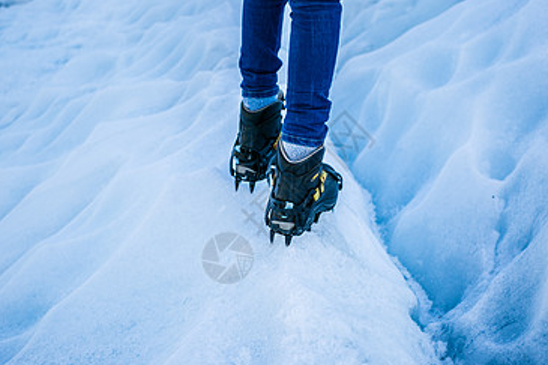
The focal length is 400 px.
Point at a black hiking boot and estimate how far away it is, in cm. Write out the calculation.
Pixel: (299, 194)
Opposite edges: (272, 241), (323, 147)
Size in pixels = sqrt((323 - 272)^2 + (241 - 147)^2) = 107 px
Real size ≈ 20.0 cm
Depth = focal length * real size / size in pixels = 400 * 20.0 / 107 = 74.8 cm
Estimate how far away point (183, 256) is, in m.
0.81
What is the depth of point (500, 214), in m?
0.85
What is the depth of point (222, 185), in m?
0.94
